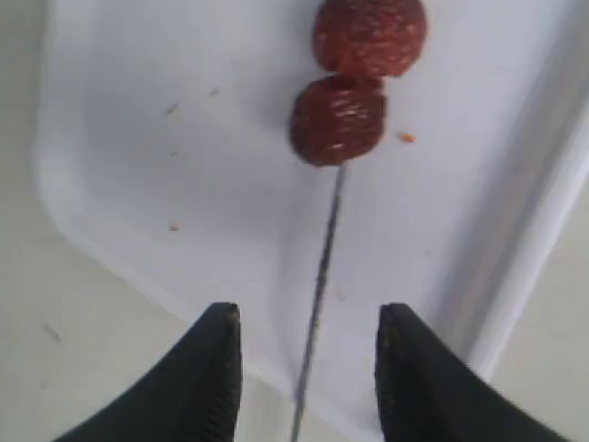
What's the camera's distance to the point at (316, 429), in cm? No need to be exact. 19 centimetres
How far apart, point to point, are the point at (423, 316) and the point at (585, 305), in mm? 42 millimetres
